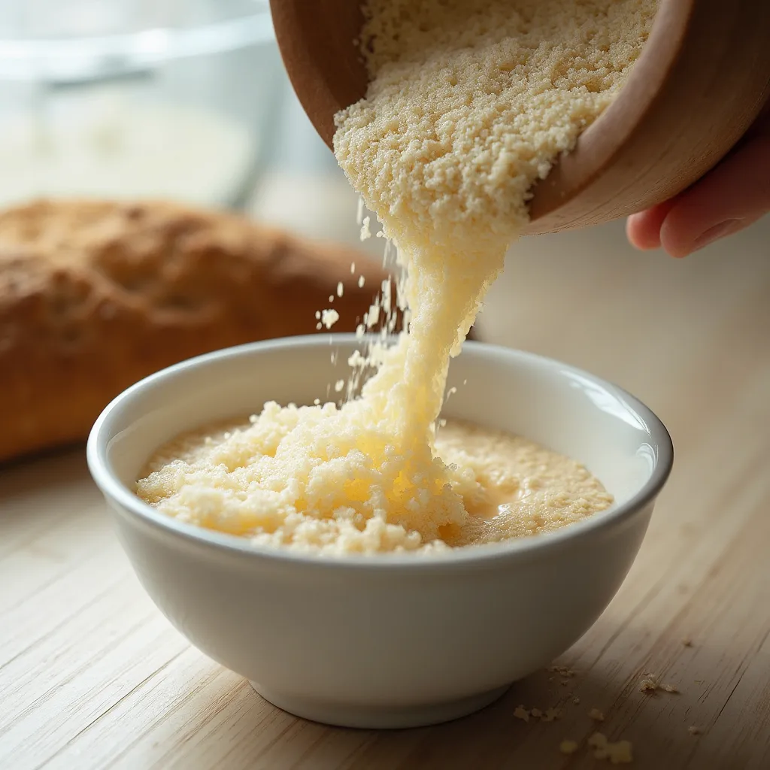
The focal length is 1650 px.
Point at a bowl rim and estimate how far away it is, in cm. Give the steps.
Location: (368, 559)
Edges: (86, 458), (659, 486)
Span in the image = √((659 - 86)² + (486 - 458)²) = 574 px
True span ≈ 12.9 cm
Depth = focal length · true span / span in the image = 1650 · 12.9 / 574 = 37.1 cm
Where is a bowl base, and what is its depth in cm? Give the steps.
Location: (379, 711)
Edges: (252, 686), (494, 700)
Span in the image = √((494 - 252)² + (700 - 686)²) = 242 px
True span ≈ 5.8 cm
Depth = focal length · true span / span in the image = 1650 · 5.8 / 242 = 39.5 cm
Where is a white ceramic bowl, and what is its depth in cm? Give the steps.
Location: (383, 598)
Edges: (125, 543), (638, 543)
Span in the image = 638 - 125 = 513 px
True span ≈ 11.6 cm
Depth = focal length · true span / span in the image = 1650 · 11.6 / 513 = 37.3 cm
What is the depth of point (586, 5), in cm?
43.0
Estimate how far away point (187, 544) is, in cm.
36.3
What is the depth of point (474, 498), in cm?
43.2
